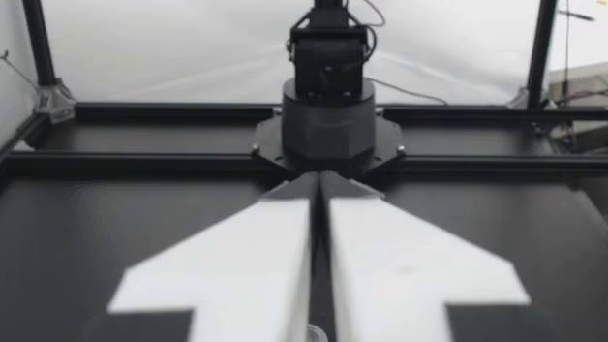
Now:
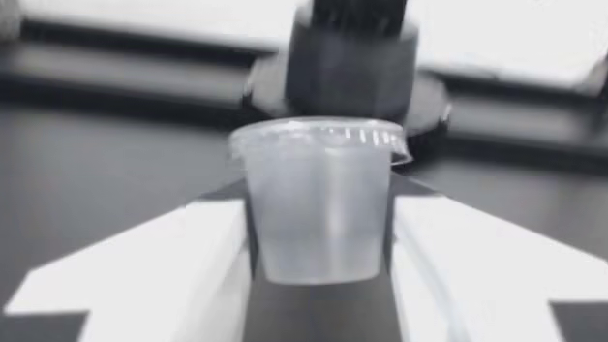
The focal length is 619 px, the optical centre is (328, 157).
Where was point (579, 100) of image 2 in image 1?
[512, 114]
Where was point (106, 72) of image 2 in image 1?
[148, 143]
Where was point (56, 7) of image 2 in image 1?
[95, 88]
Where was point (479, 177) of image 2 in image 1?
[429, 194]
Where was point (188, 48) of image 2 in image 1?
[205, 113]
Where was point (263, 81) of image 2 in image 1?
[266, 139]
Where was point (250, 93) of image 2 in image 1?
[257, 148]
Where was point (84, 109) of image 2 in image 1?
[141, 178]
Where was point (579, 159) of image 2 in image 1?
[504, 168]
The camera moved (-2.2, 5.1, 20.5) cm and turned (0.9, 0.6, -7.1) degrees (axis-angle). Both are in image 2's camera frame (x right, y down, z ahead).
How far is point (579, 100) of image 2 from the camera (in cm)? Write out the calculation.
Same point in image 1: (512, 114)
Lens distortion: small
Without the rotation = (512, 114) rotated by (-0.9, -0.6, 7.1) degrees = (508, 146)
Parallax in x = 508 - 579 = -71 px
Pixels from centre = 508 - 328 = 180 px
Depth = (focal length * move right - pixels from centre * move ahead) / parallax = (619 * (-2.2) - 180 * 20.5) / (-71) = (-1361.8 - 3690) / (-71) = -5051.8 / (-71) = 71.2 cm
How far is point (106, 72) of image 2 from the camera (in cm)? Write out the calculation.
Same point in image 1: (148, 143)
Lens distortion: small
Without the rotation = (148, 143) rotated by (-0.9, -0.6, 7.1) degrees = (144, 130)
Parallax in y = 130 - 72 = 58 px
Pixels from centre = 130 - 157 = -27 px
Depth = (focal length * move down - pixels from centre * move ahead) / parallax = (619 * 5.1 - (-27) * 20.5) / 58 = (3156.9 - (-553.5)) / 58 = 3710.4 / 58 = 64.0 cm
